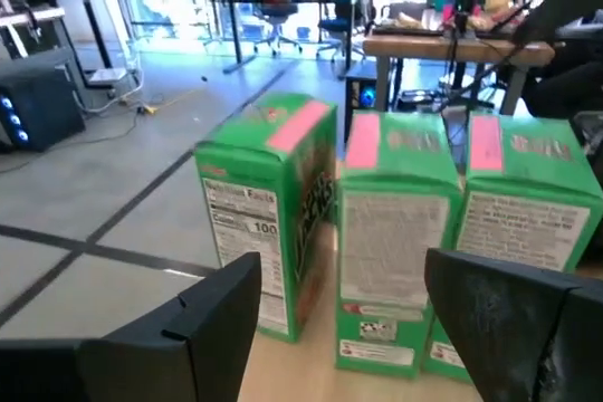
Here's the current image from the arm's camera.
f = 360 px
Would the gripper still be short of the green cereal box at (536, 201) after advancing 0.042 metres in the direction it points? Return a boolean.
False
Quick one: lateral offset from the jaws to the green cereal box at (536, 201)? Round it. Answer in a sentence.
The TCP must translate sideways to align with the green cereal box at (536, 201), by 0.07 metres right.
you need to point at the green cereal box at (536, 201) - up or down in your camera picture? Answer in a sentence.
For the jaws to point directly at the green cereal box at (536, 201), the camera frame direction is up.
